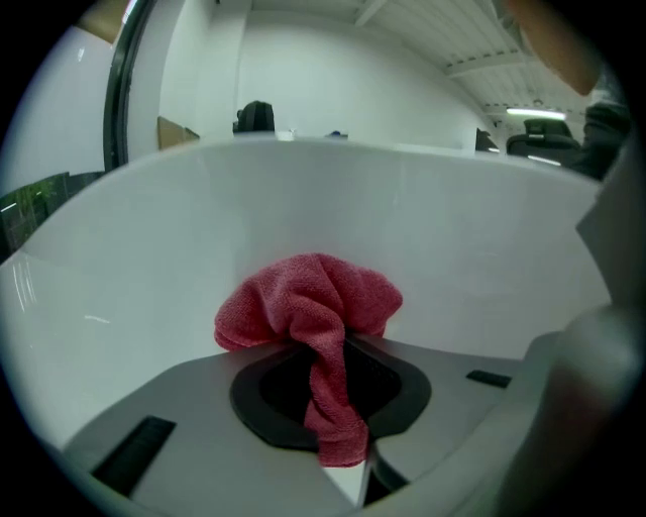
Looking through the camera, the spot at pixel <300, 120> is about 119.6 cm away.
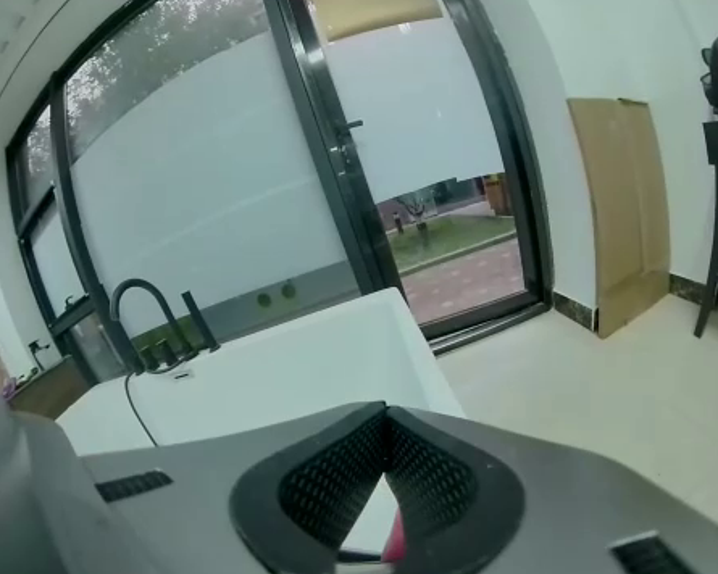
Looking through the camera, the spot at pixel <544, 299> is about 105.9 cm away.
